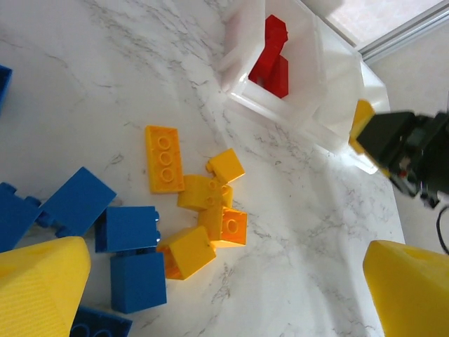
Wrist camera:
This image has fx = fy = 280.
Looking at this shot, are the fingertips on the right side of the yellow lego at 161,140? Answer yes or no. Yes.
which way does the yellow cube at 225,165 move in the image to get to the yellow brick at 225,224, up or down? down
On screen, relative to the yellow brick at 225,224, is the yellow lego at 161,140 up or down? up
If we drive the gripper forward 8 cm, do the fingertips stop short of the point where they'd be even with the yellow cube at 225,165? Answer yes or no. Yes.
